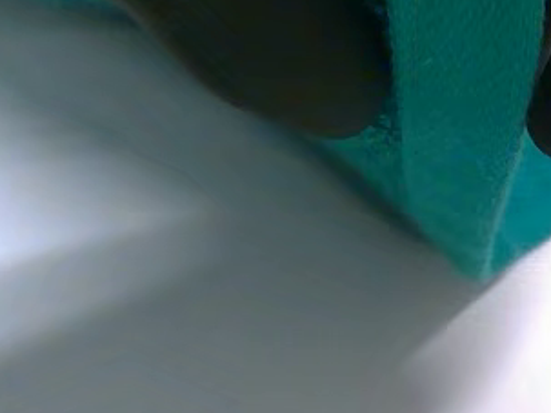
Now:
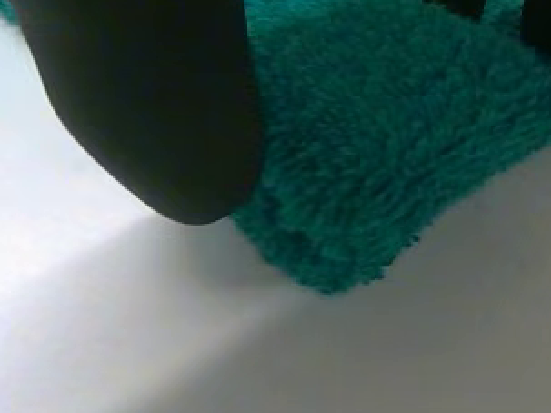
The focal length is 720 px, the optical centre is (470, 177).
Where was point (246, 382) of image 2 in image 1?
out of view
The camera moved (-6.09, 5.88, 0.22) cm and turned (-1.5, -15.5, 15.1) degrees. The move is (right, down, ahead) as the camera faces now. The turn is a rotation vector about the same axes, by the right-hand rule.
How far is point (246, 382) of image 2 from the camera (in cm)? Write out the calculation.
Match in image 1: out of view, so can't triangulate
Depth by eye: about 16.3 cm
